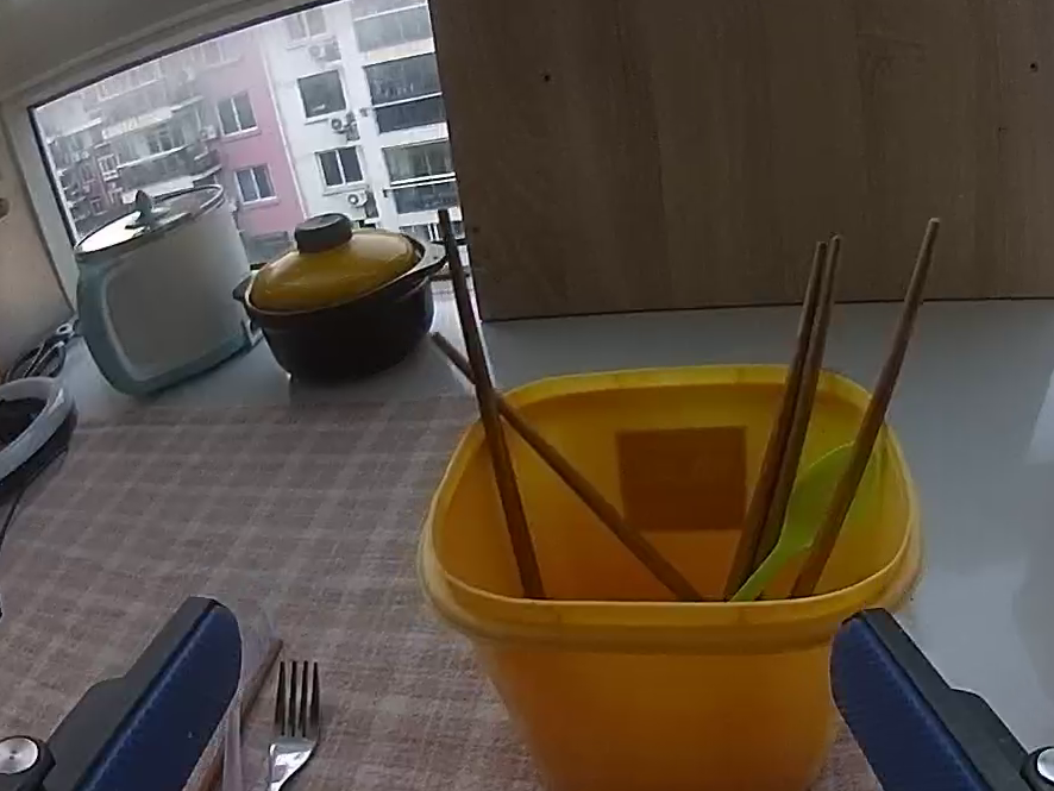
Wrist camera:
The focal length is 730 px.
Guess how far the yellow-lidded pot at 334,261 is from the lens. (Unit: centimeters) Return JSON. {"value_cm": 56.9}
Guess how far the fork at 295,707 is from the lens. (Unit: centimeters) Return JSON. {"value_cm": 31.1}
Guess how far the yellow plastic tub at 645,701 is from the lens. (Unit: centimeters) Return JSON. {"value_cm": 18.9}
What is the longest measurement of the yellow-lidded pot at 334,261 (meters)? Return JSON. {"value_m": 0.134}
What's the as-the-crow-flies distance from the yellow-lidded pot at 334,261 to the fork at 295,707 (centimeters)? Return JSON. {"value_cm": 36.5}
